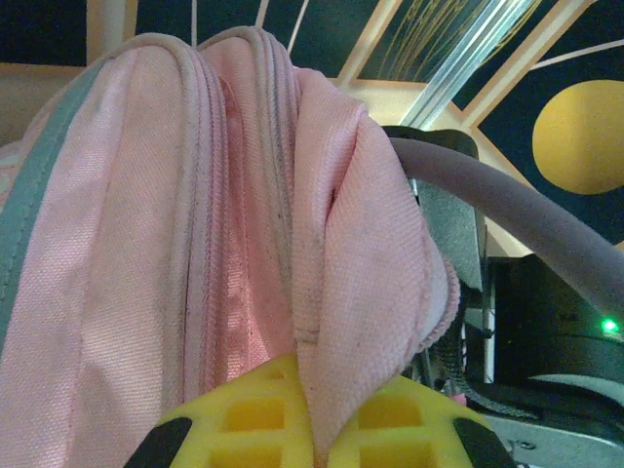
Depth of pixel (364, 180) from the viewer (inches)?
3.1 in
Is pixel (604, 140) more than 10 in from where the picture was taken?
yes
Is pixel (111, 242) nearer the camera than pixel (374, 297) is?
no
Between pixel (478, 167) and pixel (122, 326), which is further from where the shot was taken?
pixel (122, 326)
Estimate the camera's range to pixel (199, 264). (in inches)
4.0 in
How far is pixel (364, 180) located from pixel (478, 167) (inches)?
0.9 in
